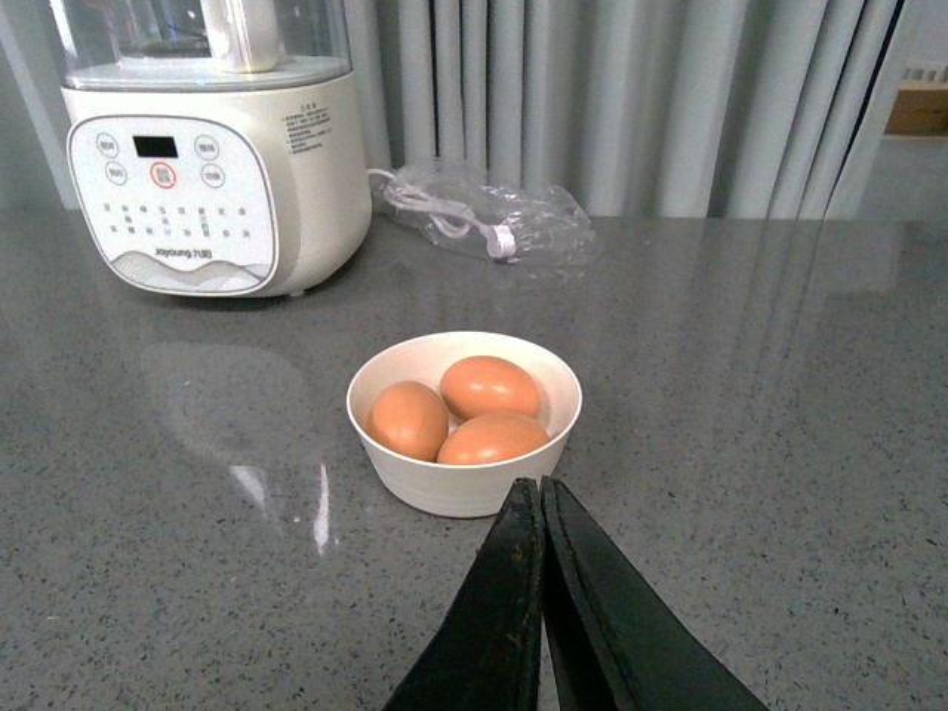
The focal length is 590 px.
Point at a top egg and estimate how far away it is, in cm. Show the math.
Position in the image: (482, 384)
Endpoints: (440, 389), (536, 385)
Span in the image = √((536 - 440)² + (389 - 385)²) = 96 px
True span ≈ 5.4 cm
Distance from the camera = focal length · true span / span in the image = 590 · 5.4 / 96 = 33.2 cm
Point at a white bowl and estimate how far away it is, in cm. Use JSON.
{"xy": [446, 489], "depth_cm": 26.4}
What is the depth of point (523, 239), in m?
0.559
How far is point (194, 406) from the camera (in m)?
0.369
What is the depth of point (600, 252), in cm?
58.3
